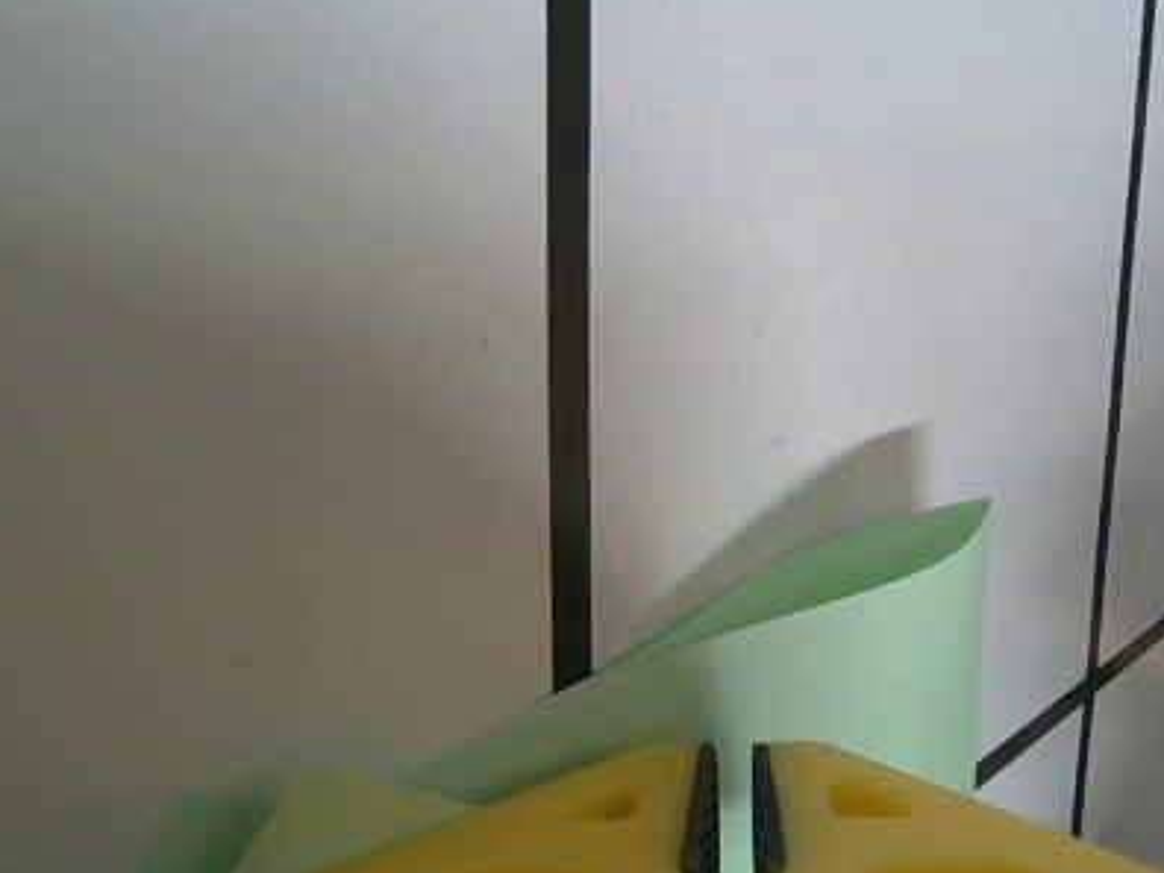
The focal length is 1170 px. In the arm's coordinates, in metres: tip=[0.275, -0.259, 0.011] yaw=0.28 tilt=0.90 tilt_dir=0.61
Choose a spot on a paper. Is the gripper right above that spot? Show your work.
Paper: pixel (871, 642)
Going straight down, the gripper lands at: (704, 777)
Offset right in the image ≈ 0.020 m
Offset up in the image ≈ 0.006 m
Image right, in the arm's axes = (cos(yaw), sin(yaw)) = (cos(0.28), sin(0.28)) = (0.961, 0.276)
Image up, in the arm's axes = (-sin(yaw), cos(yaw)) = (-0.276, 0.961)
Move = offset right * image right + offset up * image up = 0.020 * (0.961, 0.276) + 0.006 * (-0.276, 0.961) = (0.018, 0.011) m
New position = tip + move = (0.275, -0.259) + (0.018, 0.011) = (0.293, -0.248) m
Length of the move = sqrt(0.018^2 + 0.011^2) = 0.021 m
Lined up (within 0.02 m)? 0.021 >= 0.02, so no
